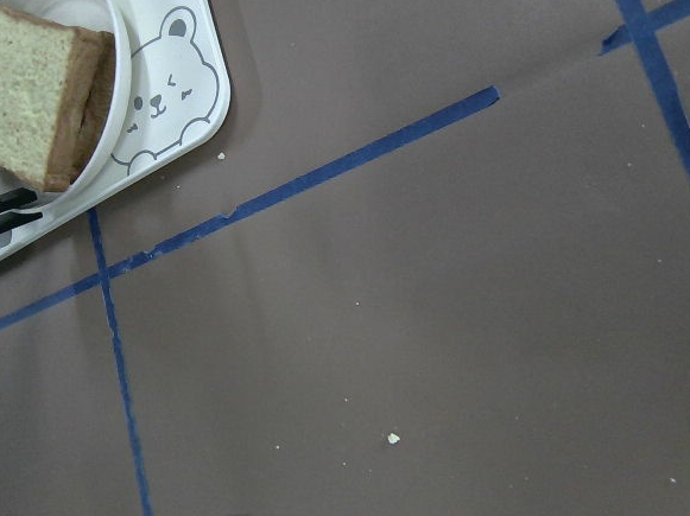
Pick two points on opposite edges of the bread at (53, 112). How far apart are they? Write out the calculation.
Real size ≈ 12.1 cm
Edge pixels: (53, 23), (53, 191)
Size in pixels = 191 - 23 = 168 px
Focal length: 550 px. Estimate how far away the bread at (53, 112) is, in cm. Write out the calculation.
Distance from the camera = focal length * real size / size in pixels = 550 * 12.1 / 168 = 39.6 cm
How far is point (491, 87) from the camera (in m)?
0.295
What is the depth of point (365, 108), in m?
0.329
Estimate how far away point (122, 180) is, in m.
0.403
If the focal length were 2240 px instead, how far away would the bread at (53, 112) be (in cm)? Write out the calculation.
Distance from the camera = focal length * real size / size in pixels = 2240 * 12.1 / 168 = 161.3 cm
